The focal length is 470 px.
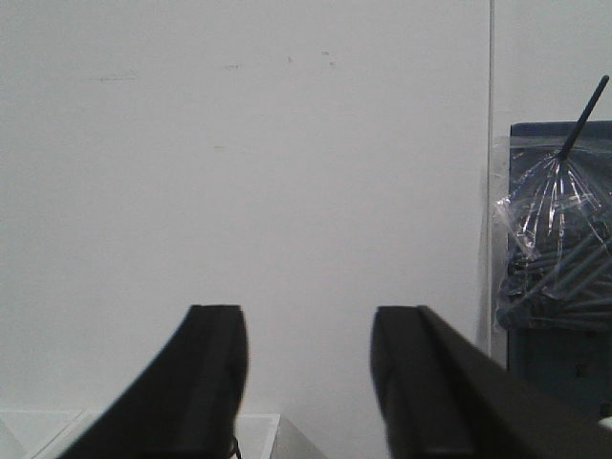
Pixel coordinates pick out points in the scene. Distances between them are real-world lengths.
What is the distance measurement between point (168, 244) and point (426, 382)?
0.692m

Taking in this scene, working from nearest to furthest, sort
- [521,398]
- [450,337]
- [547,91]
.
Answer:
[521,398] < [450,337] < [547,91]

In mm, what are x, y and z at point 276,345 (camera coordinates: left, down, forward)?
(41, 201, 736)

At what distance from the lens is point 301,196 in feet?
2.350

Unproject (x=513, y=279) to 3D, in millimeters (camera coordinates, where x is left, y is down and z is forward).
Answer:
(-274, 82, 619)

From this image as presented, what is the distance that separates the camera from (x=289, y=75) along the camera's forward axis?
2.318ft

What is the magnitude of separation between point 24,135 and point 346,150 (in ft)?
1.640

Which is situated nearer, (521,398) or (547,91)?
(521,398)

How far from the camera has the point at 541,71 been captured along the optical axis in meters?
0.676

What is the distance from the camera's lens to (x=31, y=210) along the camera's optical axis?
0.749 metres

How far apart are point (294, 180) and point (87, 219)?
1.080 feet

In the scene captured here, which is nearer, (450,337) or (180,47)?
(450,337)

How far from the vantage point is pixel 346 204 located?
2.336 ft

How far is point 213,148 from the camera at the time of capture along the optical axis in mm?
721

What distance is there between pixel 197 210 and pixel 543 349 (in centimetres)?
54.2

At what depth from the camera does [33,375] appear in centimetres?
77.2

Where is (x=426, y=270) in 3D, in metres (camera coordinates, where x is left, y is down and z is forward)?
(-0.184, 0.081, 0.710)

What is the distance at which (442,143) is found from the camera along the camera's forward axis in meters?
0.696

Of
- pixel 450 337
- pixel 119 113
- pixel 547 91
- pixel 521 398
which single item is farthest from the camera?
pixel 119 113

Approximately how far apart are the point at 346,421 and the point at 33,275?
1.780ft

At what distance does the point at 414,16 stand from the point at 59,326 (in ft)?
2.376

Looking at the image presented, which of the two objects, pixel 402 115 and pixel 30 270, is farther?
pixel 30 270

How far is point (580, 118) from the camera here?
24.38 inches
